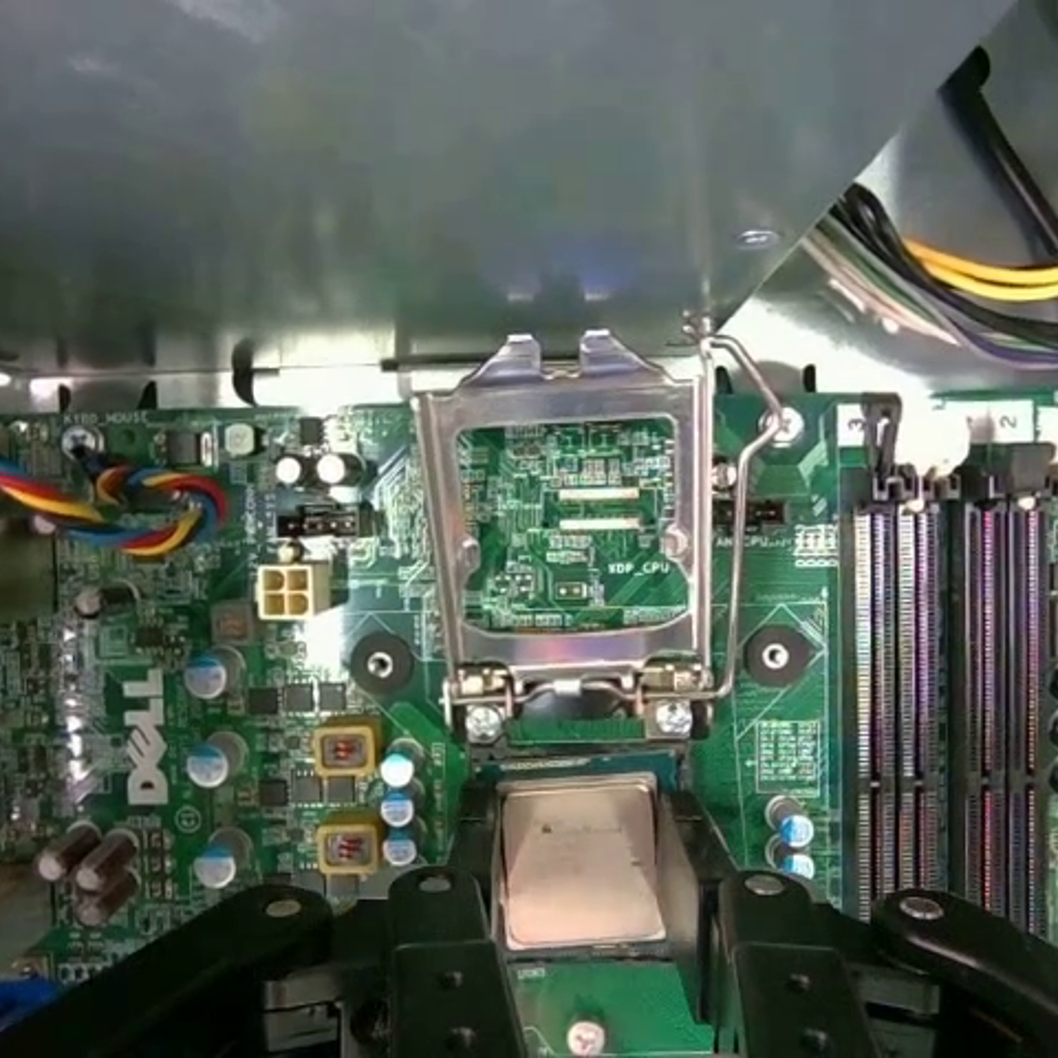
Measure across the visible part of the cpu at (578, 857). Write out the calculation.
Actual span ≈ 3.1 cm
Edges: (574, 779), (583, 947)
Span in pixels = √((583 - 574)² + (947 - 779)²) = 168 px
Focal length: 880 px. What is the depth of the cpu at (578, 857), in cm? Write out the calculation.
Distance from the camera = focal length · actual span / span in pixels = 880 · 3.1 / 168 = 16.2 cm
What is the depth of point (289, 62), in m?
0.056
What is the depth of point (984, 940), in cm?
9.8
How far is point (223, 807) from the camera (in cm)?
16.9
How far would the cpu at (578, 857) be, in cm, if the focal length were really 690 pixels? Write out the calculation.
Distance from the camera = focal length · actual span / span in pixels = 690 · 3.1 / 168 = 12.7 cm
